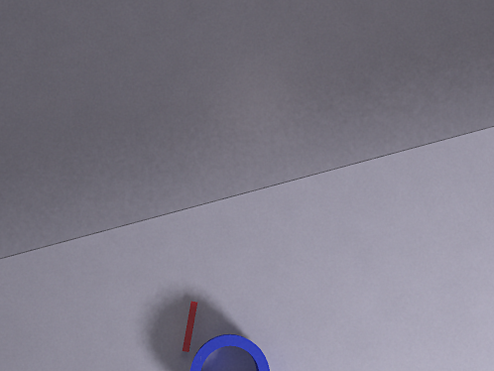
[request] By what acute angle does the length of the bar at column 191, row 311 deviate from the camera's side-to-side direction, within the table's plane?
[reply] around 81 degrees
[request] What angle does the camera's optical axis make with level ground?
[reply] around 76 degrees
